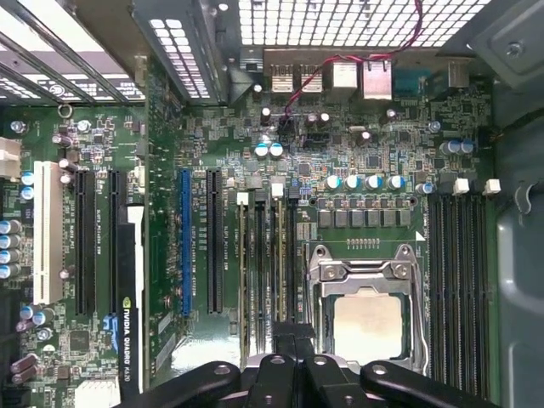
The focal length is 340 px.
Query: What's the camera depth reading for the socket @ (367, 319)? Tell me briefly.
Result: Seen from the camera, the socket @ (367, 319) lies at a depth of 21.1 centimeters.
Query: Which is the closer of the two, point (201, 53) or point (507, 260)? Tell me briefly.
Result: Looking at point (201, 53) and point (507, 260), what sits nearer the lens is point (201, 53).
Query: Estimate the camera's range to point (303, 331). Tell me briefly.
Result: Point (303, 331) lies at roughly 14.9 centimeters from the camera.
Query: What's the distance from my viewpoint to point (537, 327)? Tell me briefly.
Result: Measured from the camera, point (537, 327) is 19.5 centimeters away.
Query: Judging from the image, how far is point (310, 122) from the socket @ (367, 319)? Tell me briefly.
Result: The distance of point (310, 122) from the socket @ (367, 319) is about 12.8 centimeters.
Query: What's the distance to point (188, 321) from the camera position? Tell me briefly.
Result: The distance from the camera to point (188, 321) is 21.5 centimeters.
